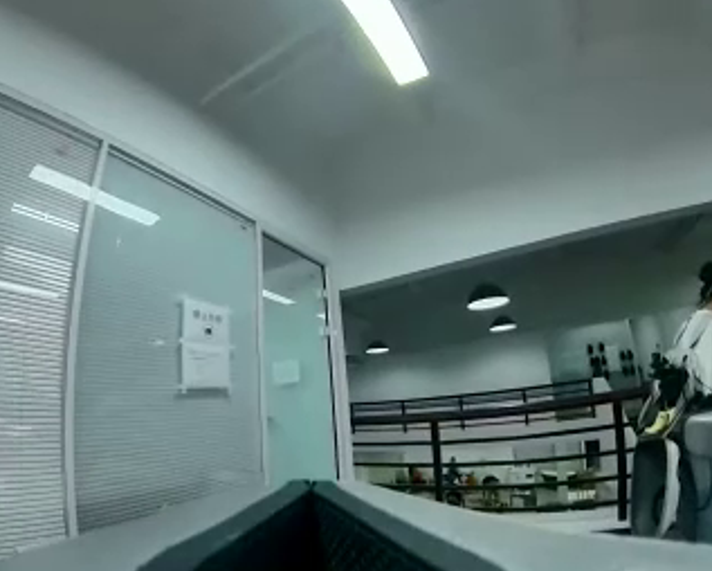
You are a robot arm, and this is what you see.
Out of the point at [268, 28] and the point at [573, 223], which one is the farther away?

I'd go with the point at [573, 223].

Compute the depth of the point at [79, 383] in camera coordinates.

0.98 meters, roughly.

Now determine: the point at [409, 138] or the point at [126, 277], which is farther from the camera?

The point at [409, 138] is the farther one.

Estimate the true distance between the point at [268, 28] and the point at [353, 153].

Estimated: 1.51 meters.

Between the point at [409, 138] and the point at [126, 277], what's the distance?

approx 2.63 meters

